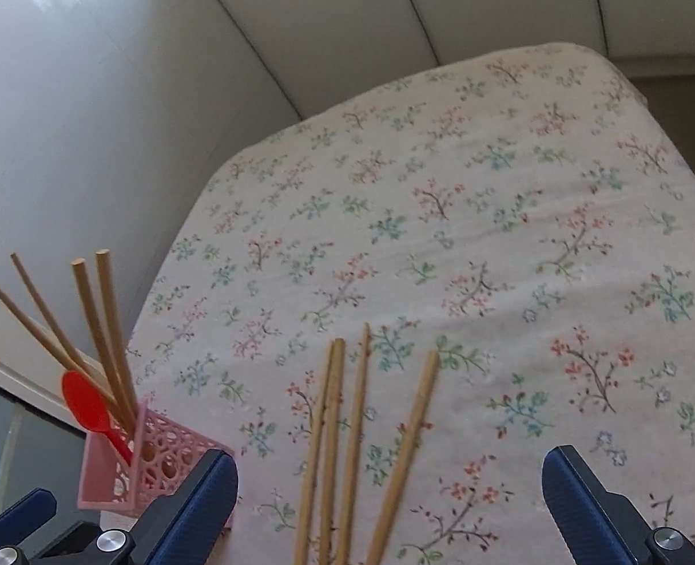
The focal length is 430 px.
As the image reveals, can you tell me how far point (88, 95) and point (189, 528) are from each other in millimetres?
703

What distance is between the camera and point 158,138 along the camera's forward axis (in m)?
0.67

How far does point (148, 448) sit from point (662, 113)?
40.97 inches

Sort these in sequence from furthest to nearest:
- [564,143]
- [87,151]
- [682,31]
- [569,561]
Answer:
[682,31] > [87,151] > [564,143] > [569,561]

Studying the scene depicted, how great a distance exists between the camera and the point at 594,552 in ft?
0.18

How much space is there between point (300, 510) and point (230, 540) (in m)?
0.07

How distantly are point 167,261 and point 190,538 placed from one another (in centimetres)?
51.2

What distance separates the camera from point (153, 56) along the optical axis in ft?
2.15

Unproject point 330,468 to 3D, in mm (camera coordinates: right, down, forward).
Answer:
(-13, 123, 266)

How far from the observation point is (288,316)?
37.8 cm

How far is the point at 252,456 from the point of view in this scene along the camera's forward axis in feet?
1.00

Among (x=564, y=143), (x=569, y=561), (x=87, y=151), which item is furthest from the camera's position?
(x=87, y=151)

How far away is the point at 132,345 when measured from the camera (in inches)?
17.61

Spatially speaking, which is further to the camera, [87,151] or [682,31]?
[682,31]

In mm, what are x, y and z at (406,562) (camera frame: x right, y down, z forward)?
(31, 162, 209)

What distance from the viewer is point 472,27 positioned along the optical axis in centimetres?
78.4

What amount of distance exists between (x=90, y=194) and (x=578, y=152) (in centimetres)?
62.4

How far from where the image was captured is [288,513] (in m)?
0.26

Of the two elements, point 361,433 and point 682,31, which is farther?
point 682,31

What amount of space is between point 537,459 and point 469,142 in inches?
12.17

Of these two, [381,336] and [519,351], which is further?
[381,336]

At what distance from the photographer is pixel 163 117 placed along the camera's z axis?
0.68 metres

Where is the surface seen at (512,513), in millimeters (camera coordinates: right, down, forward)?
(90, 127, 198)
